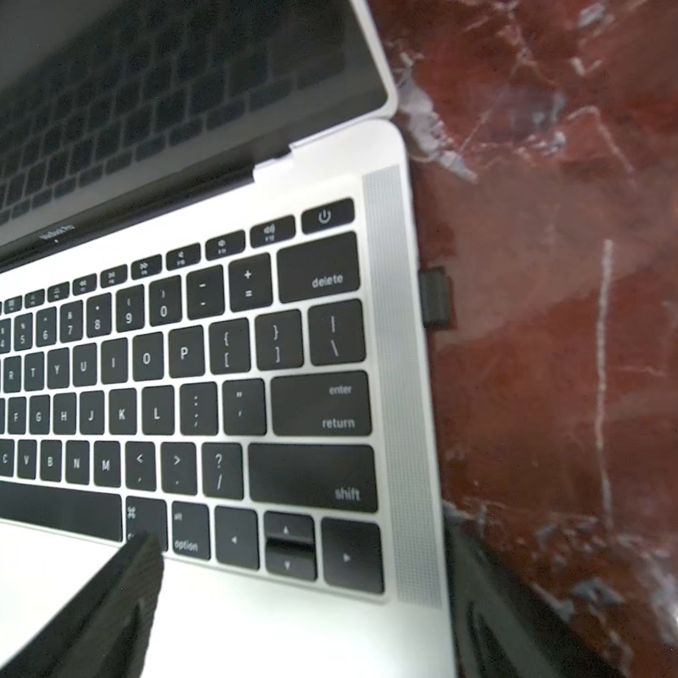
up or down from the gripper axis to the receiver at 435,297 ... up
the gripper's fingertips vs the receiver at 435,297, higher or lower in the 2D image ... lower
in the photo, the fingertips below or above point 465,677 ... above
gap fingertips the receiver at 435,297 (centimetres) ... 6.8
